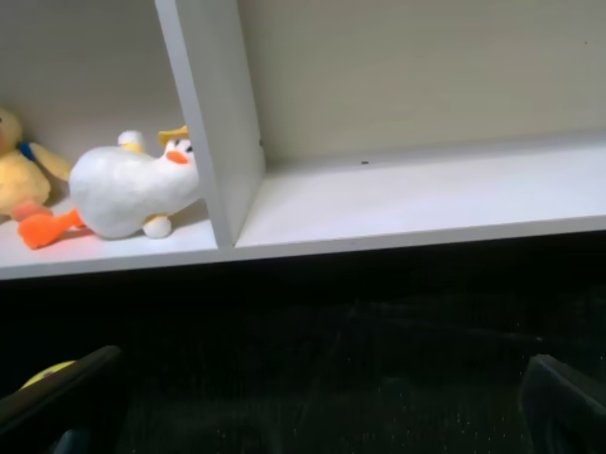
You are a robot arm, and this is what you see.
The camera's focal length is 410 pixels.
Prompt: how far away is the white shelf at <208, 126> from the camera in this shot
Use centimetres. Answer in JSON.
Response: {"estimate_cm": 28.4}

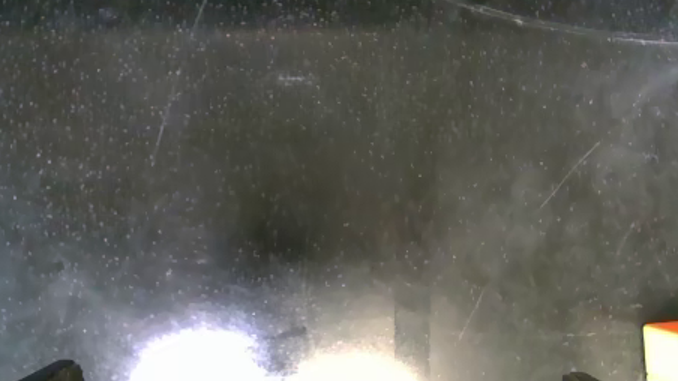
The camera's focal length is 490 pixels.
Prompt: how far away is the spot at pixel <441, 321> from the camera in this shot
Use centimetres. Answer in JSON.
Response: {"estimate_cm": 24.0}

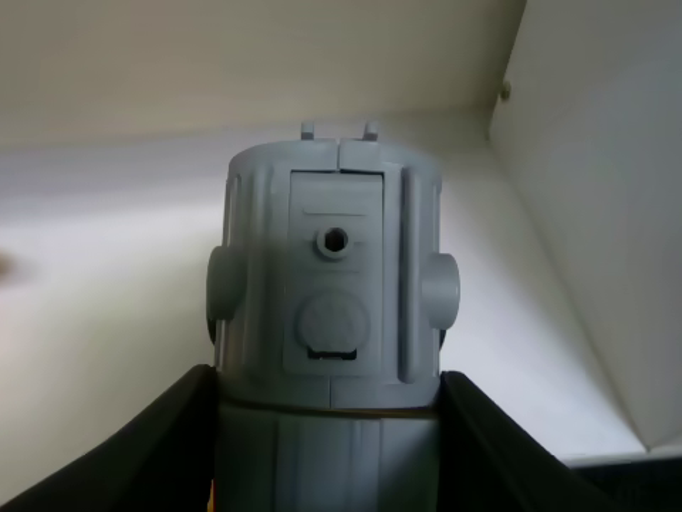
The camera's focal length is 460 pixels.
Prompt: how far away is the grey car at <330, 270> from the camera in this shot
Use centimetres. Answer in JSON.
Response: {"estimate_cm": 8.4}

